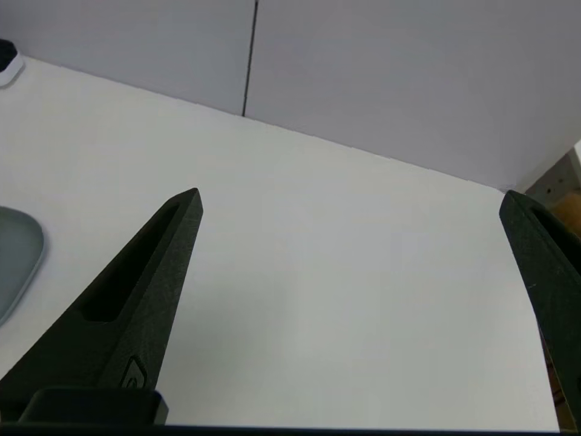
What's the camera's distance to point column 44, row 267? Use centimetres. 38.4 centimetres
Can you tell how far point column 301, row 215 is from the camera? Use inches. 18.8 inches
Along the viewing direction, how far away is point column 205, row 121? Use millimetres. 540 millimetres
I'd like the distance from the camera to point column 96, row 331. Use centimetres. 7.2 centimetres
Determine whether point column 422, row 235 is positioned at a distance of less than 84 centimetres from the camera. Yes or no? Yes
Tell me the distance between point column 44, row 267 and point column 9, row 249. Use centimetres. 3.7 centimetres
